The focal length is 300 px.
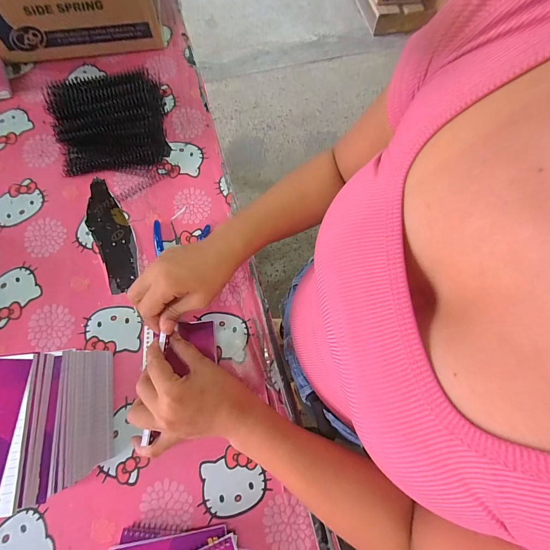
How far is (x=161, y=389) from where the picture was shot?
0.271 m

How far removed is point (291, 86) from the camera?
1.756m

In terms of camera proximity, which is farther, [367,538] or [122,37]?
[122,37]

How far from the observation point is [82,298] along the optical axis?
1.465 ft

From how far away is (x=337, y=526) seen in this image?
0.266 meters

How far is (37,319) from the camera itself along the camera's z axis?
434 millimetres

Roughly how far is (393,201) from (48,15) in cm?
69.8

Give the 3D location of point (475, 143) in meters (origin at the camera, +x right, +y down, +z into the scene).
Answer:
(0.102, -0.067, 0.153)

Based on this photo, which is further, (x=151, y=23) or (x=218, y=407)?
(x=151, y=23)

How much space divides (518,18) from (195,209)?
16.95 inches

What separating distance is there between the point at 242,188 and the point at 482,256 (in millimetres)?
1418

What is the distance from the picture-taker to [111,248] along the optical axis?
47.4 centimetres

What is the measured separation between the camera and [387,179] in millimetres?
197

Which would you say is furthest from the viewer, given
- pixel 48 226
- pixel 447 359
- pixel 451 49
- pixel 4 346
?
pixel 48 226

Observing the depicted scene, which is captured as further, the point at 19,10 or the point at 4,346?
the point at 19,10

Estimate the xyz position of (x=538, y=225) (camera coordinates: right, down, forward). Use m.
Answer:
(0.117, -0.022, 0.134)

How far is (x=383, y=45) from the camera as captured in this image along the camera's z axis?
6.186 feet

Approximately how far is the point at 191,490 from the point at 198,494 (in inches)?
0.42

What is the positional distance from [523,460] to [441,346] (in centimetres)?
5.3

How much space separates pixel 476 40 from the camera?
6.41 inches

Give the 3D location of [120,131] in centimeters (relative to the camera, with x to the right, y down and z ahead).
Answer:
(-24.7, -22.9, 48.3)

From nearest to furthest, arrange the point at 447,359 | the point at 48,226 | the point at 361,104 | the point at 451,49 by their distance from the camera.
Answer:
the point at 447,359
the point at 451,49
the point at 48,226
the point at 361,104

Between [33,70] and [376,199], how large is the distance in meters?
0.740
